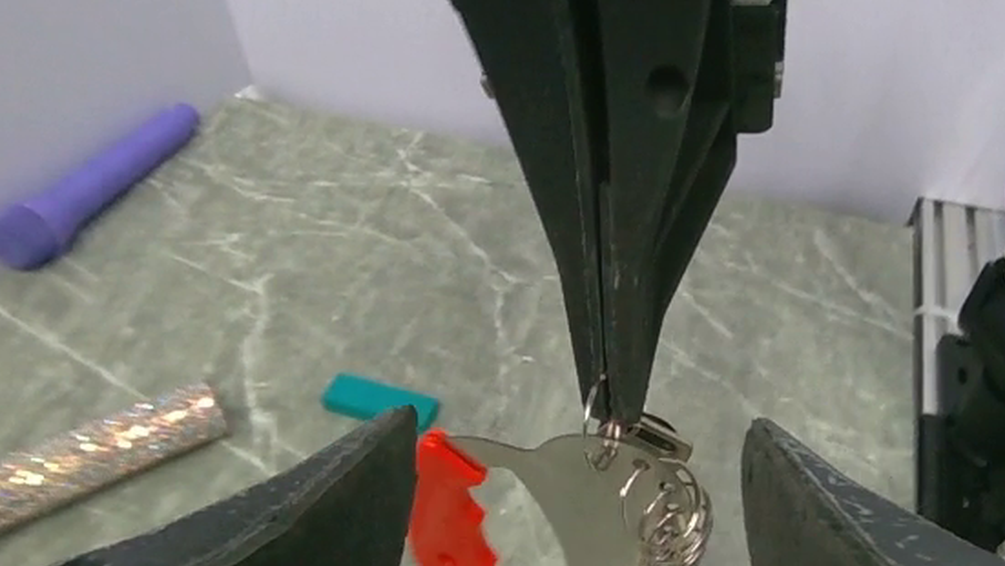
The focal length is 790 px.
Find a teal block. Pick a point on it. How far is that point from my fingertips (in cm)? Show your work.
Where the fingertips would meet: pixel (578, 430), depth: about 14.9 cm
Teal block: pixel (358, 397), depth: about 53.3 cm
Forward = object depth - fingertip depth = 53.3 - 14.9 = 38.4 cm
Right of the fingertips: about -16.5 cm
Down from the fingertips: about 2.3 cm
Total distance = sqrt(forward^2 + right^2 + down^2) = sqrt(38.4^2 + (-16.5)^2 + 2.3^2) = 41.9 cm
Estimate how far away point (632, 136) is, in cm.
15.2
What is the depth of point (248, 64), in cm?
84.1
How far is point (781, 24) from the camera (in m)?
0.172
